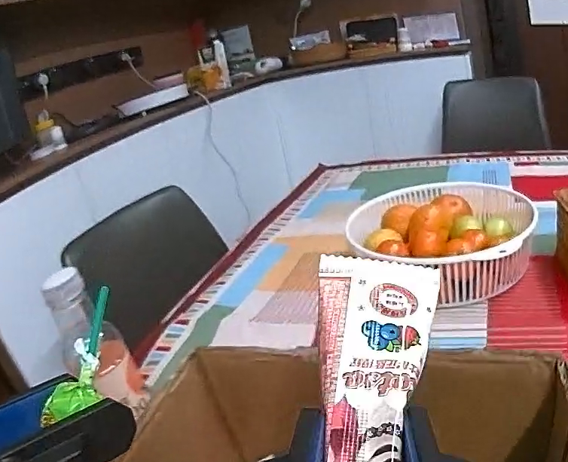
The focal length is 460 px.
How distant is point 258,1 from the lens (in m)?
2.180

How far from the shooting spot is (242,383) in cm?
29.0

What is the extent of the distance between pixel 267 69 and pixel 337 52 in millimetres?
334

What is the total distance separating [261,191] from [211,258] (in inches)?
36.50

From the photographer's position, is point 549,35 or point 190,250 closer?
point 190,250

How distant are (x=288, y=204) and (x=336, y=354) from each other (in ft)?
2.949

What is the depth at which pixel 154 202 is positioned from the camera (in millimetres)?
1005

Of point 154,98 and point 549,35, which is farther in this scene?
point 549,35

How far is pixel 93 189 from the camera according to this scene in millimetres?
1154

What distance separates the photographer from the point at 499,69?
2046 millimetres

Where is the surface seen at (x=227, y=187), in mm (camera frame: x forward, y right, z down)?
(1712, -209, -163)

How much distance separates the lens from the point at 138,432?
236 mm

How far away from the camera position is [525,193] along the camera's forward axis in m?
0.787

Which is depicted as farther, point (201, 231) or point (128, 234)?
point (201, 231)

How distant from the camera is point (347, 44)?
78.21 inches

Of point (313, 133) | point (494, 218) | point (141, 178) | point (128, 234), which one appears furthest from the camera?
point (313, 133)

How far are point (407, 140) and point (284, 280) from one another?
1416mm

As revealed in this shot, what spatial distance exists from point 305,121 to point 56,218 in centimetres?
128.2

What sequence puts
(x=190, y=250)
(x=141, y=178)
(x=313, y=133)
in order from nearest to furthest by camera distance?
(x=190, y=250) < (x=141, y=178) < (x=313, y=133)

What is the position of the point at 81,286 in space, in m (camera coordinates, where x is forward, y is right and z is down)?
(0.381, -0.179, 0.043)

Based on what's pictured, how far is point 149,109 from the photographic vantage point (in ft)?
4.735

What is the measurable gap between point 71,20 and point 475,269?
1.706 metres

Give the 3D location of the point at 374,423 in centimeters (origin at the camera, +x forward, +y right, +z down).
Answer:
(10.4, 2.1, 4.6)
